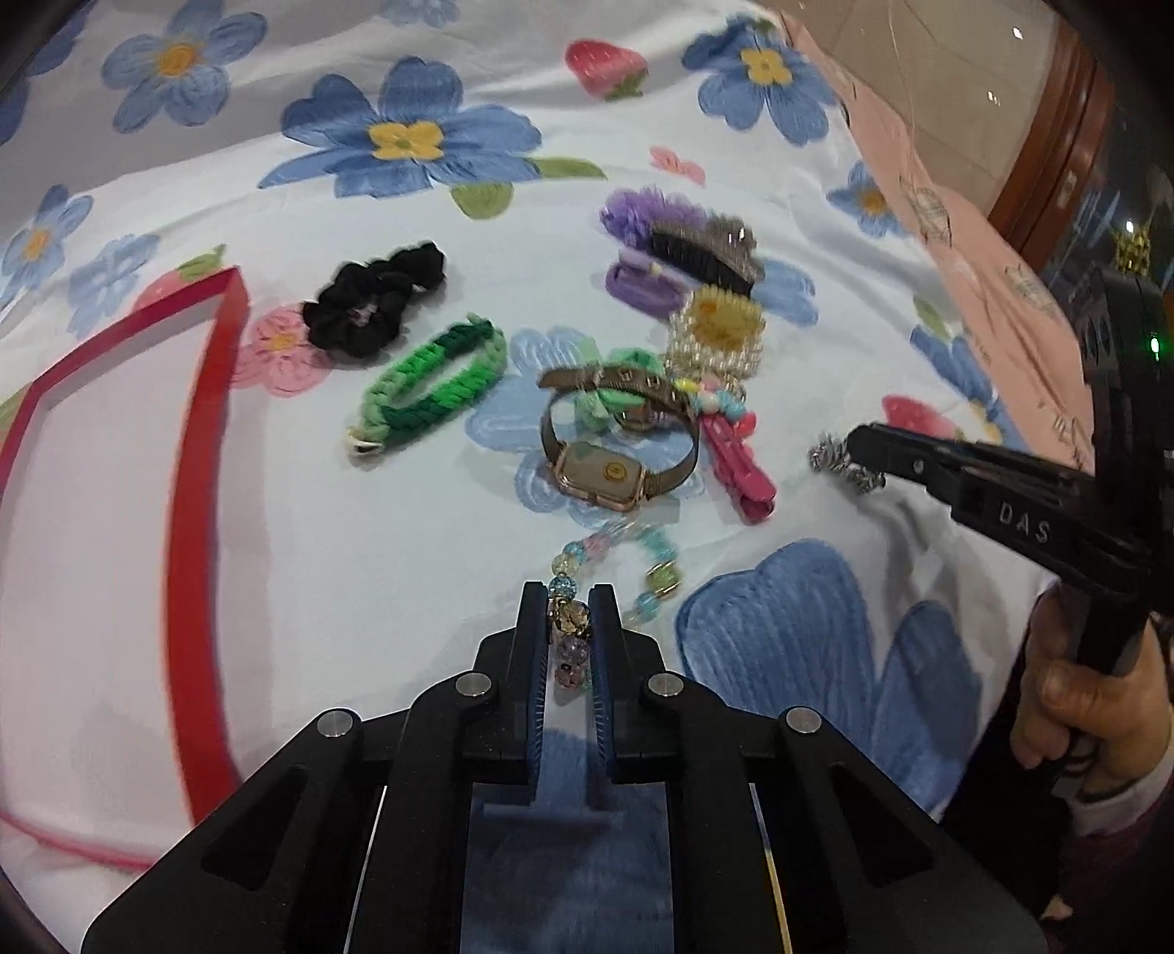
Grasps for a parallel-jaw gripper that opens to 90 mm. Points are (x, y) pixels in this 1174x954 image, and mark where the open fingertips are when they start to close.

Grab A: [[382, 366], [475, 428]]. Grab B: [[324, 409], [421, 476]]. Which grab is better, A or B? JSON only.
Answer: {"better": "A", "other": "slips"}

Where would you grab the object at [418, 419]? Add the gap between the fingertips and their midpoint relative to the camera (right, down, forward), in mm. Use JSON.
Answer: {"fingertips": [[387, 365], [485, 419]], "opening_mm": 58, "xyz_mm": [-58, -40, 190]}

